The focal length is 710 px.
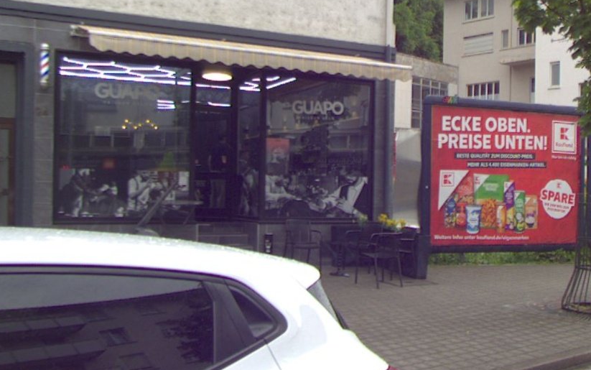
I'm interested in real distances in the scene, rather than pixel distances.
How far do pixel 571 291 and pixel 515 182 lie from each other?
387cm

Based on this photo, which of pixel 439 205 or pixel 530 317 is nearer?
pixel 530 317

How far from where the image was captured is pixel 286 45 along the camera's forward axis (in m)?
12.0

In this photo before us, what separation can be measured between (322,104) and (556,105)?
16.7ft

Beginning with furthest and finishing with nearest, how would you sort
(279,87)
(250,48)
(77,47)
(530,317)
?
1. (279,87)
2. (77,47)
3. (250,48)
4. (530,317)

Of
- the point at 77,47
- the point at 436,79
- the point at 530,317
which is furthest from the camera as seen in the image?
the point at 436,79

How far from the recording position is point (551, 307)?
8.93 m

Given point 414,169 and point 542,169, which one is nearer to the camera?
point 414,169

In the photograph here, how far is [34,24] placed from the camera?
1056 centimetres

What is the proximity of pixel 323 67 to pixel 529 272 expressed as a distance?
5001 millimetres

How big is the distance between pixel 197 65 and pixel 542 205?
7303 millimetres

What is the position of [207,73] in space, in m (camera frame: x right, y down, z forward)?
(-1.51, -1.85, 12.41)

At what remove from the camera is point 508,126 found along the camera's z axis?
13.8 meters

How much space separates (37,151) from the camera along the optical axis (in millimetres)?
10591

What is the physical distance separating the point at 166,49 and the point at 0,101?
2.90 metres

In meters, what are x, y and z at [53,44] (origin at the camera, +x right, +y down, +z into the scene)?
(-3.55, -1.98, 10.64)

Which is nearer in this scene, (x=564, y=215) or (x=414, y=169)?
(x=414, y=169)

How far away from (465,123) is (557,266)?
3054 mm

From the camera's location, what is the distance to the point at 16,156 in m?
10.7

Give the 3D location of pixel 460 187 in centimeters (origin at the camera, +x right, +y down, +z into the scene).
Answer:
(314, 5, 1342)

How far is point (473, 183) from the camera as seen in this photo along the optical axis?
13542mm

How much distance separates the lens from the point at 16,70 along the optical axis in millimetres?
10741

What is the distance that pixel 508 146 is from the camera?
544 inches
